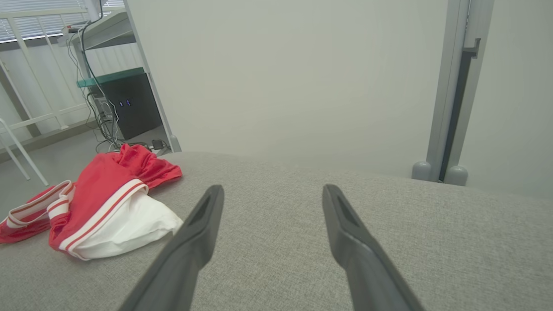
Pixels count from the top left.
Going by depth from the camera, is the spot at pixel (180, 25) the nearer one relative to the spot at pixel (404, 133)? (Y/N)
Answer: N
Measure how far the spot at pixel (404, 133) and the spot at pixel (23, 27) are from each other.
Answer: 292.0 centimeters
Compute the norm of the vector from the spot at pixel (446, 119) to the spot at pixel (358, 259).
Answer: 58.7 centimeters
Which sits in front relative to the camera, the spot at pixel (478, 216) or the spot at pixel (358, 259)?
Answer: The spot at pixel (358, 259)
Range to the spot at pixel (446, 119)?
Answer: 53.7 centimeters
What's the range from the camera to the spot at pixel (23, 27)?
Answer: 191.9 centimeters
